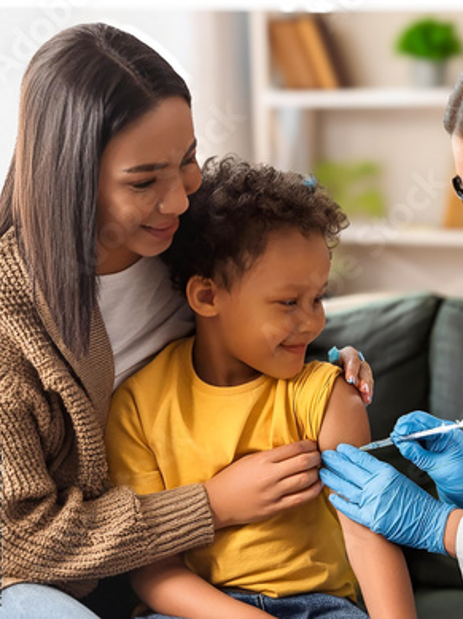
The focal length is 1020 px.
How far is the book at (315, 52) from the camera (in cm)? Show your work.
Edge pixels: (302, 15), (330, 89)
True size ≈ 32.9 cm
Apparent size = sqrt((330 - 302)^2 + (89 - 15)^2) = 79 px
Distance = focal length * true size / apparent size = 1020 * 32.9 / 79 = 424.8 cm
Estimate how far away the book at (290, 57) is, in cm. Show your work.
Edge pixels: (274, 19), (301, 88)
True size ≈ 31.2 cm
Apparent size = sqrt((301 - 274)^2 + (88 - 19)^2) = 74 px
Distance = focal length * true size / apparent size = 1020 * 31.2 / 74 = 430.1 cm
